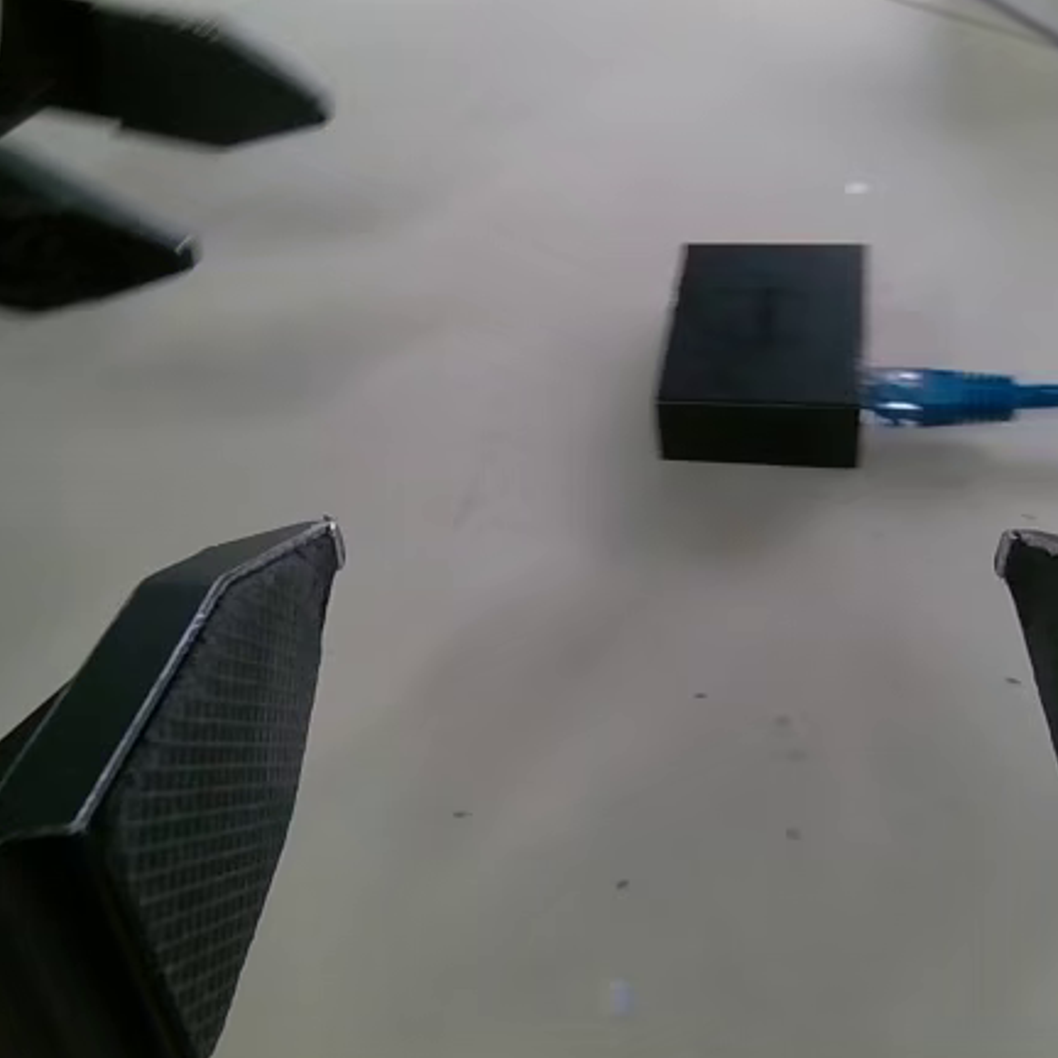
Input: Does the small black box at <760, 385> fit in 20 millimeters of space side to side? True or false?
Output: false
